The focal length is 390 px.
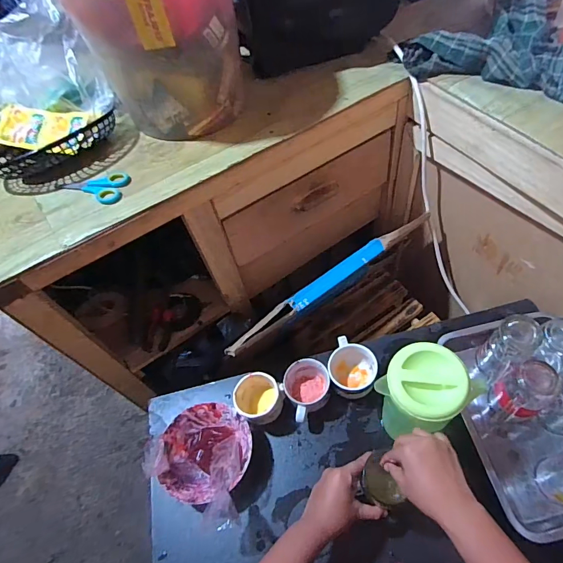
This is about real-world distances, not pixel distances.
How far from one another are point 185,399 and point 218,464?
181mm

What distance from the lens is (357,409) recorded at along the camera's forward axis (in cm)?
69.5

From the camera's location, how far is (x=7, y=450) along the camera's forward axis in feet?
5.282

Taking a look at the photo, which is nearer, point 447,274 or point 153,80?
point 153,80

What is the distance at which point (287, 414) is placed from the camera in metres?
0.693

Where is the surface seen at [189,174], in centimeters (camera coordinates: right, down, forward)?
(-14.4, -16.8, 65.6)

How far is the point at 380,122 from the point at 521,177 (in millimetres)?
290

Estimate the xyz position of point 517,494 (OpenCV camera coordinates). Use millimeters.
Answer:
(381, 344, 565)

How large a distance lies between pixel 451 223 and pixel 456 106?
267mm

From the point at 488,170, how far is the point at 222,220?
49.7 cm

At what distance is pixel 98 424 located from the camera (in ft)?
5.129

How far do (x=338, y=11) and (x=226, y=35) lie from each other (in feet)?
0.779

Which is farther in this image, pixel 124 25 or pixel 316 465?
pixel 316 465

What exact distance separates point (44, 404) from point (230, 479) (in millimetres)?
1430

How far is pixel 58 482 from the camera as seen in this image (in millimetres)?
1504

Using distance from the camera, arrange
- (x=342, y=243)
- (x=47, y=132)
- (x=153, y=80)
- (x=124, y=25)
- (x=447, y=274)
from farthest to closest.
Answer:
1. (x=342, y=243)
2. (x=447, y=274)
3. (x=47, y=132)
4. (x=153, y=80)
5. (x=124, y=25)

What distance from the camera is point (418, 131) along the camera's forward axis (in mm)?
783

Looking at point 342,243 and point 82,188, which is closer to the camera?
point 82,188

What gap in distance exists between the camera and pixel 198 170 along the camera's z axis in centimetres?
66.0

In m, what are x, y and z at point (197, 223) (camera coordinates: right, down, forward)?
(-0.138, -0.096, 0.686)

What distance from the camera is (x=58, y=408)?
5.523 feet

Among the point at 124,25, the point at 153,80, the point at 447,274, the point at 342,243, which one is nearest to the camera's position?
the point at 124,25

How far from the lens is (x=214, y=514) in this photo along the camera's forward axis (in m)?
0.550
